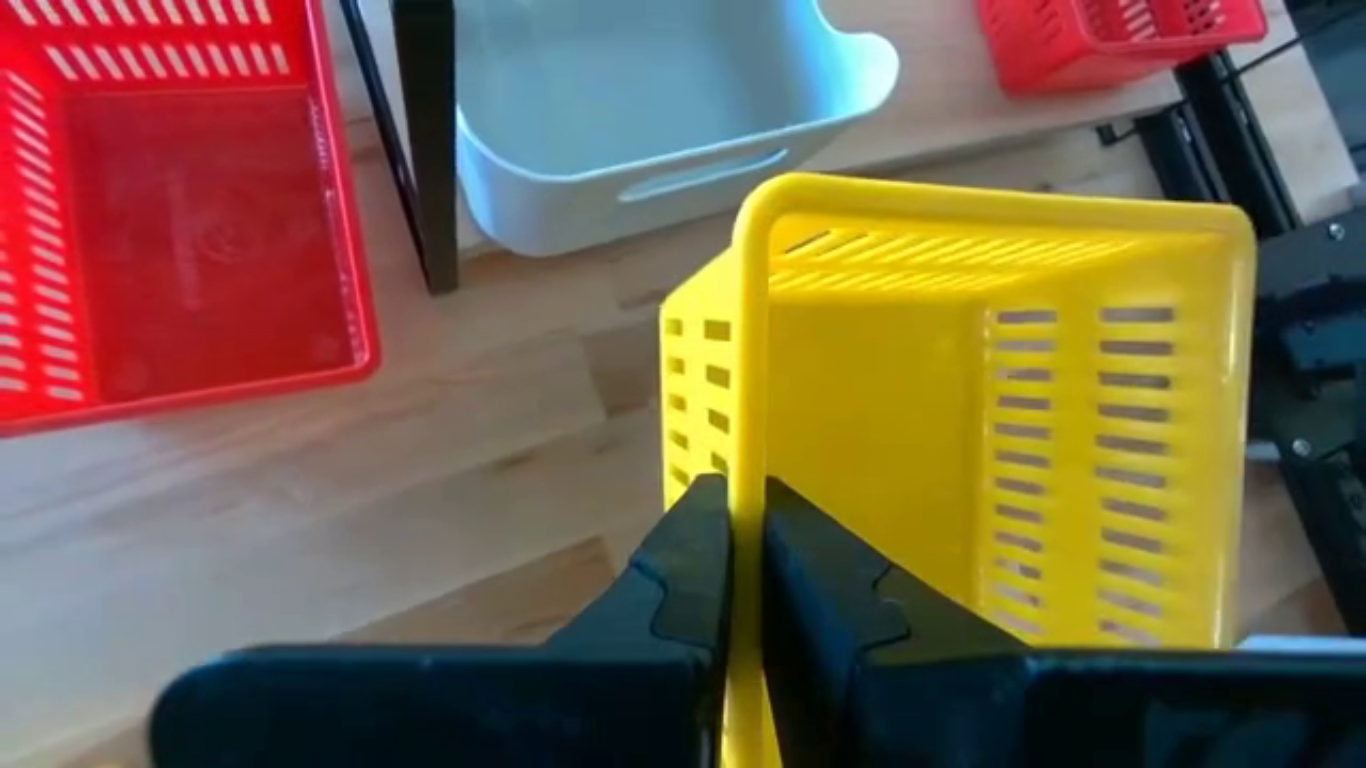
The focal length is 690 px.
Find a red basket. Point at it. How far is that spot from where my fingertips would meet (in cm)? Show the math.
Where the fingertips would meet: pixel (752, 511), depth ≈ 11.0 cm
Red basket: pixel (1070, 43), depth ≈ 30.1 cm
Ahead = object depth - fingertip depth = 30.1 - 11.0 = 19.1 cm
Right of the fingertips ≈ 15.8 cm
Down from the fingertips ≈ -17.2 cm
Total distance = √(ahead² + right² + down²) = √(19.1² + 15.8² + (-17.2)²) = 30.2 cm
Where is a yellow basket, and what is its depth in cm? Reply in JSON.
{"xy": [955, 353], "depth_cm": 16.9}
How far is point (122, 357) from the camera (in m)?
0.250
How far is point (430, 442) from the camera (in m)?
0.277
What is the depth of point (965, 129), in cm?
32.9
